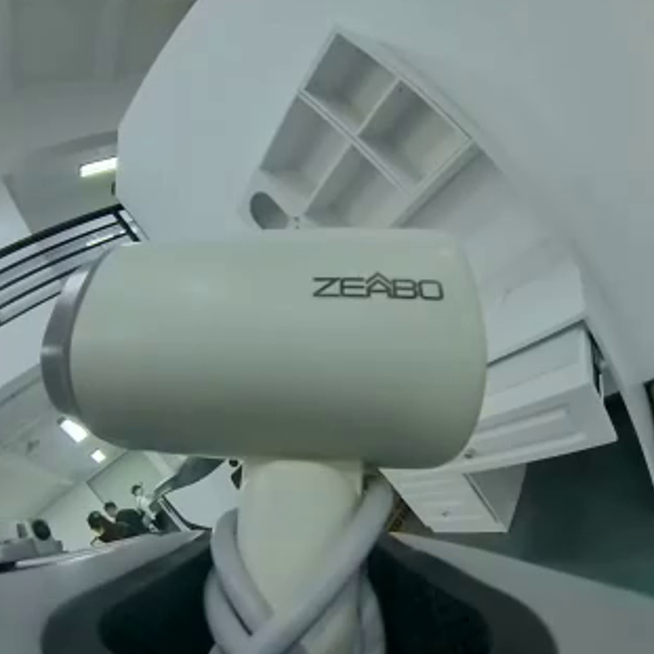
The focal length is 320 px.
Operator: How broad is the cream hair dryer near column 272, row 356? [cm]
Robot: 6.9 cm
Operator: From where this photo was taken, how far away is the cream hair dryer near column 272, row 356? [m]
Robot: 0.080 m.
